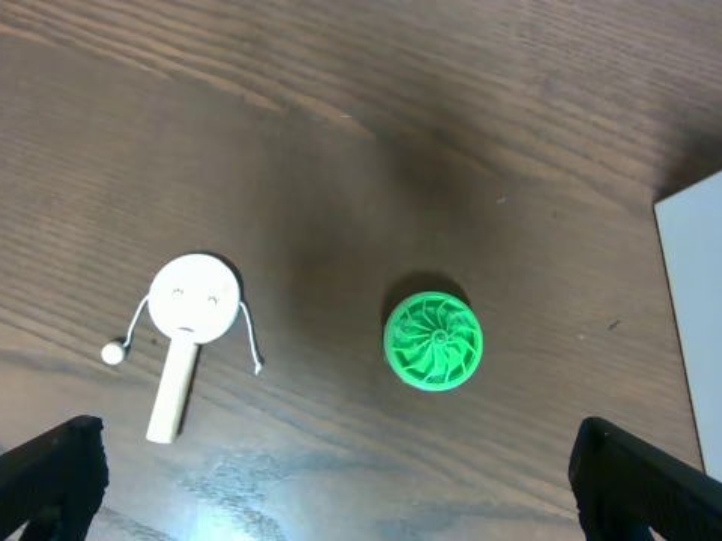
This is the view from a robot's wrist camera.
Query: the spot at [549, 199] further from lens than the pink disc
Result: No pink disc in view, so I can't say.
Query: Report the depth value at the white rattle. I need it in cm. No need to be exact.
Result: About 26 cm.
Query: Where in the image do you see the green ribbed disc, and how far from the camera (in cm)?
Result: [432, 338], 25 cm
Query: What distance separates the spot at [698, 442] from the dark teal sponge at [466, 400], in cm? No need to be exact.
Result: I can't see the dark teal sponge here.
